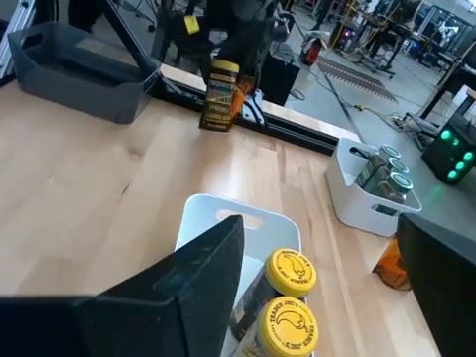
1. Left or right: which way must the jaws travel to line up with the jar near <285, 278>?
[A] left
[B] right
A
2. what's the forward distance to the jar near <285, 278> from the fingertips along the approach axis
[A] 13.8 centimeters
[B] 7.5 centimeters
A
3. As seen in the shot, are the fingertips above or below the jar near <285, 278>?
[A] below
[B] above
B
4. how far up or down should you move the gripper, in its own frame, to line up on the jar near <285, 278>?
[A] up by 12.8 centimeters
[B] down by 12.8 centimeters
B
